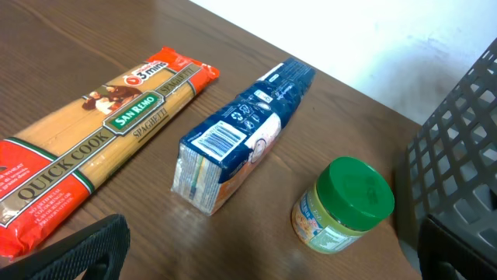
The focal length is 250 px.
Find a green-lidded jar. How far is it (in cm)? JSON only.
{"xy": [340, 208], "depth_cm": 21.5}
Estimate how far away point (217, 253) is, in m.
0.227
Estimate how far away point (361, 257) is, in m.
0.273
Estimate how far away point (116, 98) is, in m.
0.277
